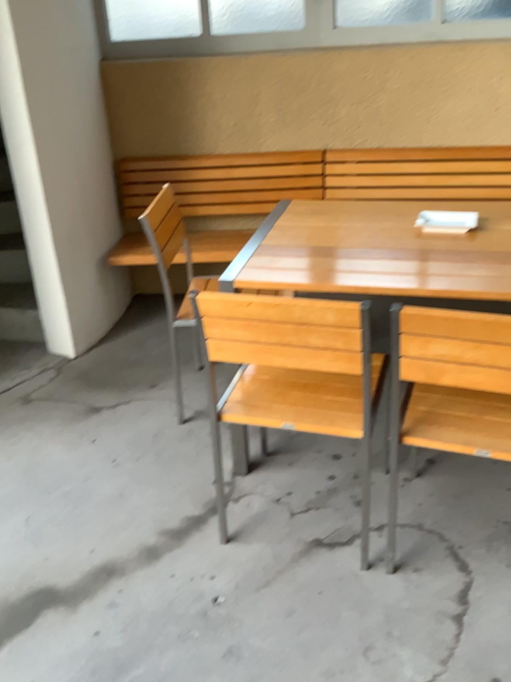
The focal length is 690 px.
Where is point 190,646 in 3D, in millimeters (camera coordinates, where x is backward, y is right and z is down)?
(-1810, -168, 785)

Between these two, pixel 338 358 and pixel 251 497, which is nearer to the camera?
pixel 338 358

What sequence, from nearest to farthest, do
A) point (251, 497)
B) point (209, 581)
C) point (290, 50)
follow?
point (209, 581), point (251, 497), point (290, 50)

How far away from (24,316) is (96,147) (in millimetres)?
932

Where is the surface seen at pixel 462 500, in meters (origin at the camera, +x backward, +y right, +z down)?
(-2.27, 0.67, 0.52)

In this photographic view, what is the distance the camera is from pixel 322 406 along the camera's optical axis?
1974 mm

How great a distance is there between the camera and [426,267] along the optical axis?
7.02 ft

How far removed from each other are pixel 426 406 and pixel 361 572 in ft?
1.68

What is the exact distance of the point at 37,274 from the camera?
10.1 ft

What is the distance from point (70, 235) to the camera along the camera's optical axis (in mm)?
3159

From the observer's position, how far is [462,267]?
2.13 m

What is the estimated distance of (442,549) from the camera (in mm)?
2075

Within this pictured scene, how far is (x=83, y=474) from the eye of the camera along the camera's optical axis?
2489 mm

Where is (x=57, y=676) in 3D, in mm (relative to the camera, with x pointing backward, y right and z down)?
(-1757, -495, 835)

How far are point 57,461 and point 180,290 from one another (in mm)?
786

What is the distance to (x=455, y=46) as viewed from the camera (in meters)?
3.19

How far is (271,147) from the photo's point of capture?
3.49 meters

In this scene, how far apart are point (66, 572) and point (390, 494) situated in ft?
3.44

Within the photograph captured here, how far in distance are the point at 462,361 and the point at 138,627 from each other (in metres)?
1.10

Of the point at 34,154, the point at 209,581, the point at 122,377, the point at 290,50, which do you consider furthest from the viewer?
the point at 290,50

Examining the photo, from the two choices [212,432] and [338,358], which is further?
[212,432]

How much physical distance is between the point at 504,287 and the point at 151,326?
6.92 ft
